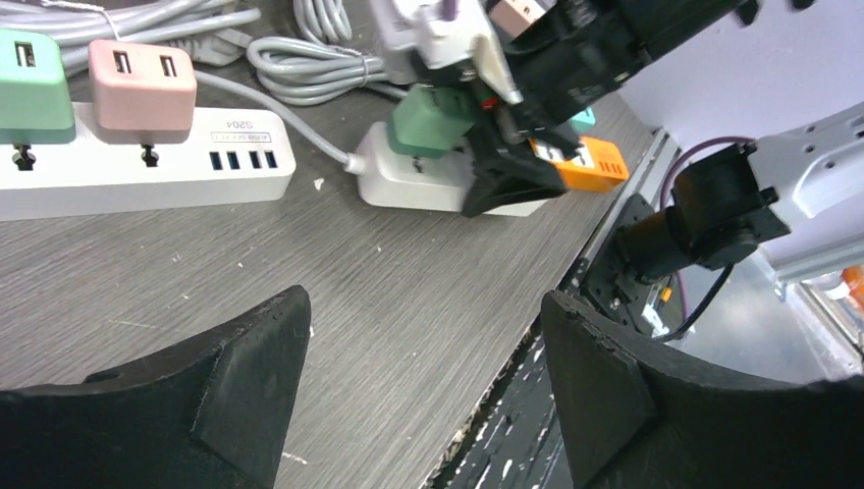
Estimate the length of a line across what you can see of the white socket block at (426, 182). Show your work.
Physical size ≈ 7.9 cm
Opposite edges: (361, 157), (464, 197)
Size in the image = √((464 - 361)² + (197 - 157)²) = 110 px
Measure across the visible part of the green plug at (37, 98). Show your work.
Physical size ≈ 4.9 cm
Opposite edges: (37, 34), (37, 143)
Size in the image = 143 - 34 = 109 px
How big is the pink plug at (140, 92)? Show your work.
Physical size ≈ 4.9 cm
Opposite edges: (136, 142), (144, 45)
Size in the image = √((144 - 136)² + (142 - 45)²) = 97 px
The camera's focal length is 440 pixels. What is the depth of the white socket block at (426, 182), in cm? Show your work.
Distance = focal length × physical size / size in the image = 440 × 7.9 / 110 = 31.6 cm
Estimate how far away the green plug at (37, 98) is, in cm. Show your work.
Distance = focal length × physical size / size in the image = 440 × 4.9 / 109 = 19.8 cm
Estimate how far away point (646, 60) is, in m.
0.226
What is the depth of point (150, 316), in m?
0.226
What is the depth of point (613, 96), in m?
0.643
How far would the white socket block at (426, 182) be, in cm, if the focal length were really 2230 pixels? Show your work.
Distance = focal length × physical size / size in the image = 2230 × 7.9 / 110 = 160.2 cm
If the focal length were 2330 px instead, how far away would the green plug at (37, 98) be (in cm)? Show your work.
Distance = focal length × physical size / size in the image = 2330 × 4.9 / 109 = 104.7 cm
